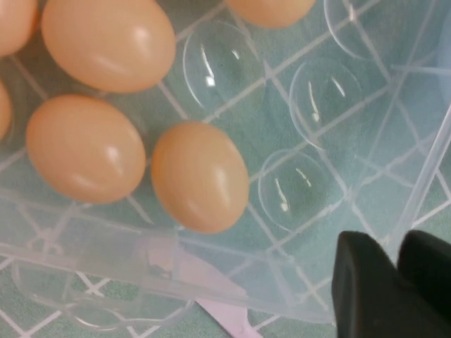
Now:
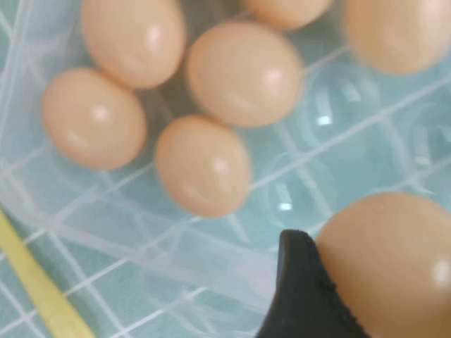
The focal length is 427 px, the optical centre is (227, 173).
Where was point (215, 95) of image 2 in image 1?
[78, 59]
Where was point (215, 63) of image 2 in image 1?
[72, 21]
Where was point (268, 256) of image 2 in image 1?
[173, 235]
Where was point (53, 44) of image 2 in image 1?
out of view
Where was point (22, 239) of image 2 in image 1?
out of view
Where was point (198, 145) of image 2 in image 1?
[67, 118]
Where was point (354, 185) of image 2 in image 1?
[252, 150]
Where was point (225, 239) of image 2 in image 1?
[125, 222]
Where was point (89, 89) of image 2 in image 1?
out of view
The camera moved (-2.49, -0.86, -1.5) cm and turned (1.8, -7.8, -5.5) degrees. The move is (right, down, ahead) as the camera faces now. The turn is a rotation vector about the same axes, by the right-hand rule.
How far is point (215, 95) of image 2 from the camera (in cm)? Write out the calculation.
Match in image 1: (78, 59)
Lens distortion: small
With the camera's turn undone = (78, 59) rotated by (-1.8, 7.8, 5.5) degrees = (152, 67)
Parallax in x = 152 - 215 = -63 px
Pixels from centre = 152 - 227 = -75 px
Depth = (focal length * move right - pixels from centre * move ahead) / parallax = (427 * (-2.49) - (-75) * (-1.5)) / (-63) = (-1063.23 - 112.5) / (-63) = -1175.73 / (-63) = 18.7 cm
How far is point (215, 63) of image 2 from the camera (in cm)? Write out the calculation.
Match in image 1: (72, 21)
Lens distortion: small
With the camera's turn undone = (72, 21) rotated by (-1.8, 7.8, 5.5) degrees = (150, 30)
Parallax in x = 150 - 215 = -65 px
Pixels from centre = 150 - 227 = -77 px
Depth = (focal length * move right - pixels from centre * move ahead) / parallax = (427 * (-2.49) - (-77) * (-1.5)) / (-65) = (-1063.23 - 115.5) / (-65) = -1178.73 / (-65) = 18.1 cm
